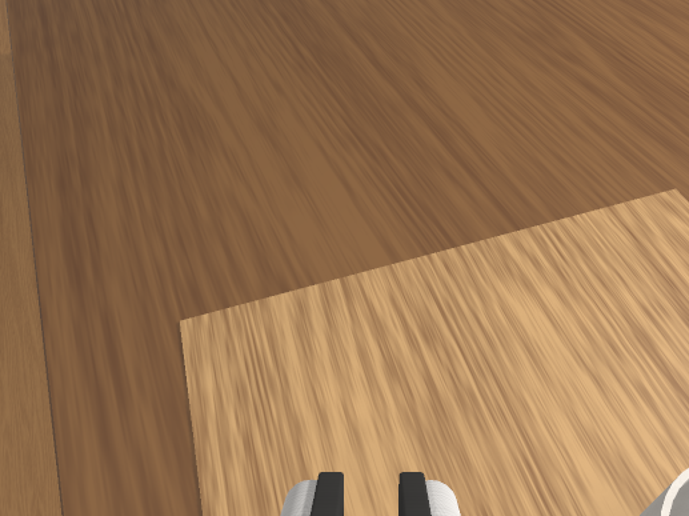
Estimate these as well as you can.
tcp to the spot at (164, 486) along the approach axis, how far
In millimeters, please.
Roughly 177 millimeters

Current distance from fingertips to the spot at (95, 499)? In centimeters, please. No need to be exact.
Roughly 26 centimeters

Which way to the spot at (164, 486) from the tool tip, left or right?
Left

